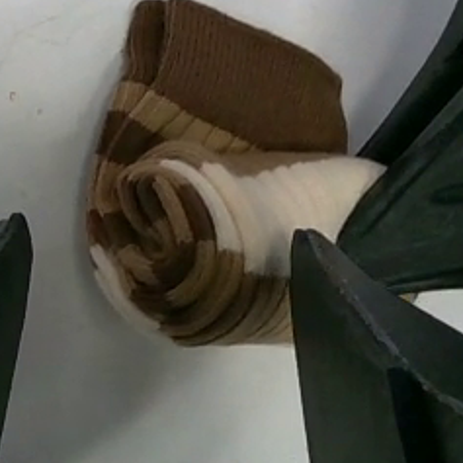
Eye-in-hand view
Q1. Is the breadth of the striped cloth @ (219, 157) smaller than 3 cm? Write 1 for yes and 0 for no.
A1. 0

